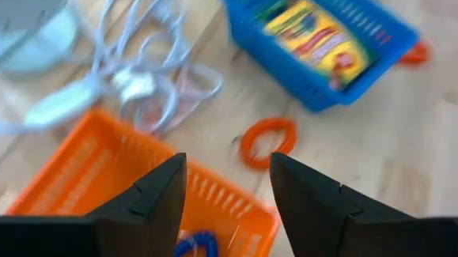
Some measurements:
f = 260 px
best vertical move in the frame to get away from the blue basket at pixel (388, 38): down
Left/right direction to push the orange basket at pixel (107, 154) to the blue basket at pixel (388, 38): right.
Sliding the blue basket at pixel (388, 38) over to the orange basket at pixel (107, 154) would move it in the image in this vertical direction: down.
